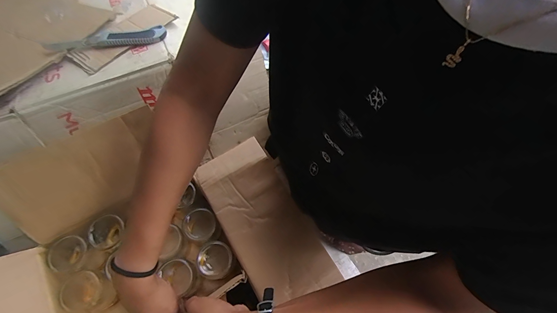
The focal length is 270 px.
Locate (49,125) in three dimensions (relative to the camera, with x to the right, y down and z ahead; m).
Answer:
(-0.402, -0.055, 0.467)

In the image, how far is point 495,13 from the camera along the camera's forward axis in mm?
127

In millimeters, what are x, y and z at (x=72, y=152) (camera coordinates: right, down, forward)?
(-295, -6, 381)

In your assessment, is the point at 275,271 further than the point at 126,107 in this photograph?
No

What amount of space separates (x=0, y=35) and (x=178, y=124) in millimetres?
542

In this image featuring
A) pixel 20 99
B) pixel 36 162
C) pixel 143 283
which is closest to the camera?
pixel 143 283

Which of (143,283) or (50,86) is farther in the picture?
(50,86)

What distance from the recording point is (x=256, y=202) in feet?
1.51

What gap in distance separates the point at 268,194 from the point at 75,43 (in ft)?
1.49

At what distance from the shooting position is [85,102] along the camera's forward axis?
46.9 cm

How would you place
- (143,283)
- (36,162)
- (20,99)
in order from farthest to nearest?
1. (20,99)
2. (36,162)
3. (143,283)

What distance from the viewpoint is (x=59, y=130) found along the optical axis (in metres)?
0.48

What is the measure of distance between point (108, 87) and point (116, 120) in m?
0.11

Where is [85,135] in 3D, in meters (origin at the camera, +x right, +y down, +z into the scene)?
(-0.282, -0.031, 0.388)

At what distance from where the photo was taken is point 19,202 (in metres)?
0.37

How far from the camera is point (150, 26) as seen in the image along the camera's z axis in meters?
0.53

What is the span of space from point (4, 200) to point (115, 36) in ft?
1.06

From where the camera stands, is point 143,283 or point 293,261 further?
point 293,261

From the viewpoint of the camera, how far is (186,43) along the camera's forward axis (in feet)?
0.94

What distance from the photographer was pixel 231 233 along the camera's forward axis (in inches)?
17.24

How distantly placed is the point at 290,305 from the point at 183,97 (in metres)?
0.27

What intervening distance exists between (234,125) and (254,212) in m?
0.23

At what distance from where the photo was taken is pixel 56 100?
45.4 cm
